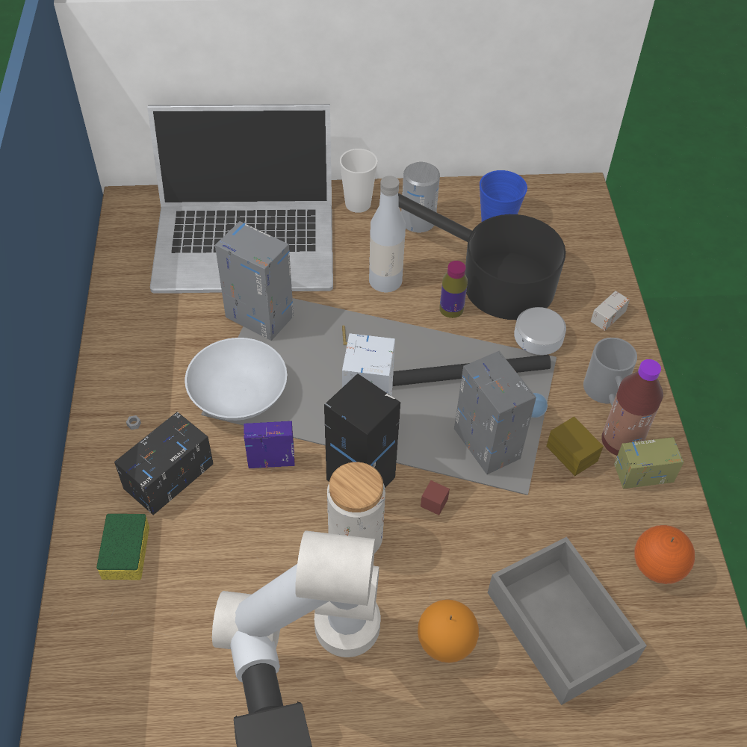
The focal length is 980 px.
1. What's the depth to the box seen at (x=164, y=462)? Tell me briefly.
Its depth is about 1.4 meters.
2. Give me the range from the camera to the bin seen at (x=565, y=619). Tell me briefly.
Maybe 1.4 meters.
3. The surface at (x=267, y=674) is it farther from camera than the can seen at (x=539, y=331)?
no
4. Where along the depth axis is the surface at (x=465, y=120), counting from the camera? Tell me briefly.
Looks like 1.8 meters.
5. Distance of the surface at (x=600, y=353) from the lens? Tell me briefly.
Estimated at 1.6 meters.
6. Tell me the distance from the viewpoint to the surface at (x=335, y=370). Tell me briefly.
Approximately 1.6 meters.
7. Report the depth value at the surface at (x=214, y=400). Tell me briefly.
Looks like 1.6 meters.
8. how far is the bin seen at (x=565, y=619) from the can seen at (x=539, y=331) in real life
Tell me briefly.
Close to 0.5 meters.
